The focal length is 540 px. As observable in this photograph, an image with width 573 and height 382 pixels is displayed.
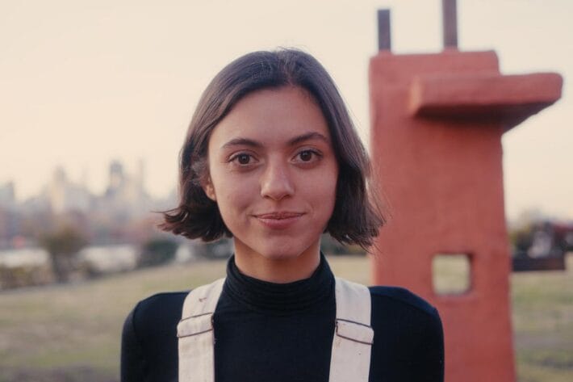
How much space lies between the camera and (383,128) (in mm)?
2699

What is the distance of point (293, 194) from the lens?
1220 millimetres

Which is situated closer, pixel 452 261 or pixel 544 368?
pixel 544 368

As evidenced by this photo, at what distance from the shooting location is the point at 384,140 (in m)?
2.70

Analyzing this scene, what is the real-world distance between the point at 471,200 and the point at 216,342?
1.79 meters

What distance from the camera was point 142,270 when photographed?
1510cm

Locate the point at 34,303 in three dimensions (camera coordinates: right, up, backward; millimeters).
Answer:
(-4520, -2010, -9688)

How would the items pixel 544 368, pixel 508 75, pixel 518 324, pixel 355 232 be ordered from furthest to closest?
pixel 518 324, pixel 544 368, pixel 508 75, pixel 355 232

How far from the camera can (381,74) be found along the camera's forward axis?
2.73 metres

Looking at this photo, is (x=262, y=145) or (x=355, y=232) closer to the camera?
(x=262, y=145)

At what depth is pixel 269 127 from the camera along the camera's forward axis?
1239 mm

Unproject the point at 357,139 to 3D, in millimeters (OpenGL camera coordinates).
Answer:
(189, 136, -1428)

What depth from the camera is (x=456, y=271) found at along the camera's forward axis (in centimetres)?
1211

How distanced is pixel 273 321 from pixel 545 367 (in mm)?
4455

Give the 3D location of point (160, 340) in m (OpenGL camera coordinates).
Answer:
(-0.32, -0.38, -1.38)

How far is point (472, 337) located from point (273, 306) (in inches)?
65.7

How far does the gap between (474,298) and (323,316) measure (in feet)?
5.22

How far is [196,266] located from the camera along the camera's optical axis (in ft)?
46.6

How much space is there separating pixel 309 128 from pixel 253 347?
1.75 ft

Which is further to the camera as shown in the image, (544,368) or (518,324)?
(518,324)

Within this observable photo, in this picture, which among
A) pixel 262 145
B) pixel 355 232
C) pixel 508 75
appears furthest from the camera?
pixel 508 75

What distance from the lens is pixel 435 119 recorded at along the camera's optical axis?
2684mm

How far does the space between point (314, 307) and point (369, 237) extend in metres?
0.31
